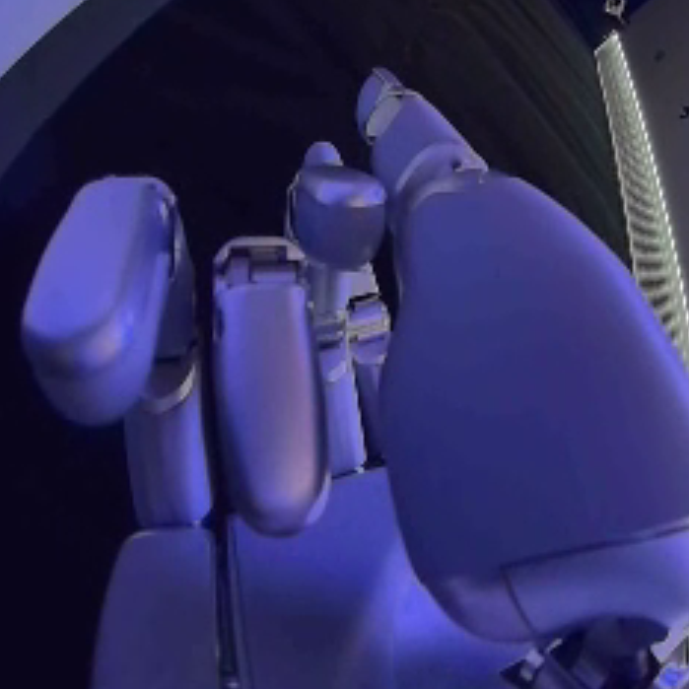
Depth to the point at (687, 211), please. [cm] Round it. 127 centimeters
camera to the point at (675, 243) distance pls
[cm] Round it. 131 centimeters
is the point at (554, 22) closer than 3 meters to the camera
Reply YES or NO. YES
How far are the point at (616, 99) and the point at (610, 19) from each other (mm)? 694 millimeters
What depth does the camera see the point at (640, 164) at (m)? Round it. 1.58 meters
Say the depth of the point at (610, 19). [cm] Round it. 197 centimeters
